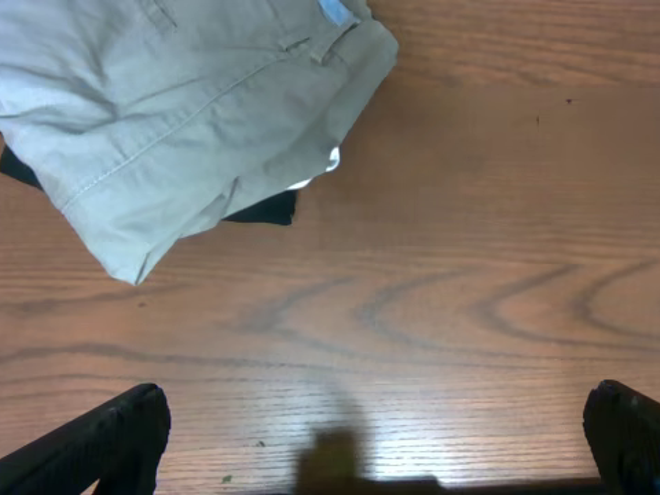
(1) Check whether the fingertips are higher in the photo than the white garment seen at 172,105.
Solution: no
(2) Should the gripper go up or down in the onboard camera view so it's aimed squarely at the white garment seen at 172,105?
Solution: up
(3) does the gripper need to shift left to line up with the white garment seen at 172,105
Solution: yes
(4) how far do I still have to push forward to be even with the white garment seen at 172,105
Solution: 219 mm
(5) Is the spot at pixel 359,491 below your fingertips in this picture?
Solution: yes
